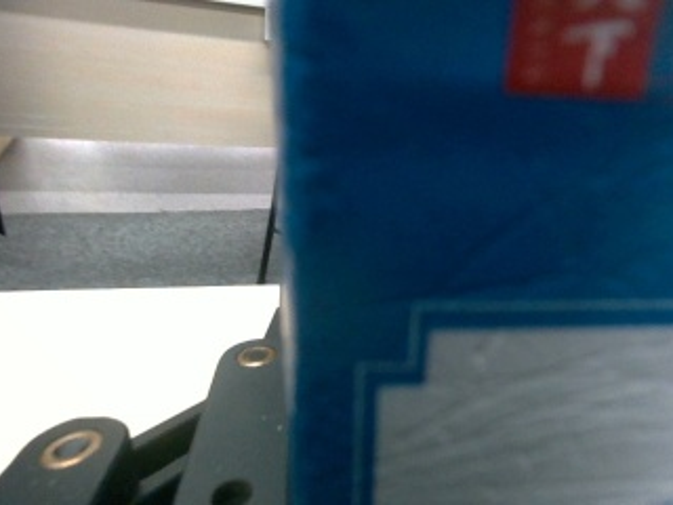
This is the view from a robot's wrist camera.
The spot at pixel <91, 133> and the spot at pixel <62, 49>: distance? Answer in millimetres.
approx. 261 millimetres
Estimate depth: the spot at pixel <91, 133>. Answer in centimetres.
approx. 149.6 centimetres
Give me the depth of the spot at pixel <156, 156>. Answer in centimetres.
approx. 172.1 centimetres
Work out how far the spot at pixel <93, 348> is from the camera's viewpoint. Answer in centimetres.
approx. 38.2 centimetres
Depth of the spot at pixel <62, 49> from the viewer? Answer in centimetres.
approx. 131.5 centimetres
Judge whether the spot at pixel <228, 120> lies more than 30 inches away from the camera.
yes
